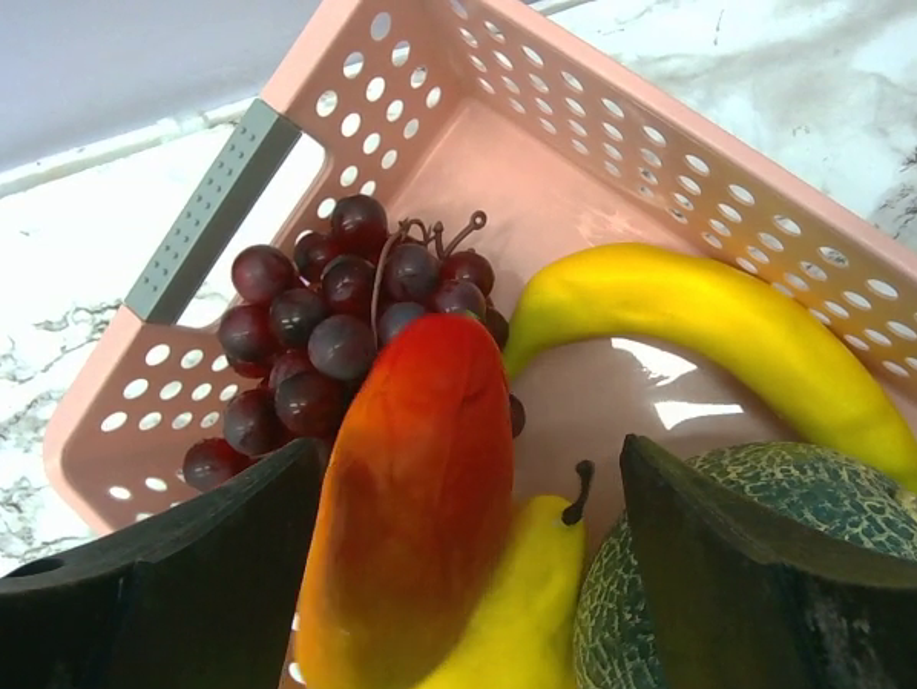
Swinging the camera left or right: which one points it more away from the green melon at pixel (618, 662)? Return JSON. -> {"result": "left"}
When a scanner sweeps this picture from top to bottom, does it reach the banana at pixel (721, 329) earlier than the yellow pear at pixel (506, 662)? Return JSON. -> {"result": "yes"}
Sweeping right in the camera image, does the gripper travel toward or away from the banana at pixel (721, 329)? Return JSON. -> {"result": "toward"}
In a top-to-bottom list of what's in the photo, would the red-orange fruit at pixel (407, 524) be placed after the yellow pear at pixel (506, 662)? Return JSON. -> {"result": "no"}
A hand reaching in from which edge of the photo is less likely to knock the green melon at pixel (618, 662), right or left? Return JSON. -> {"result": "left"}
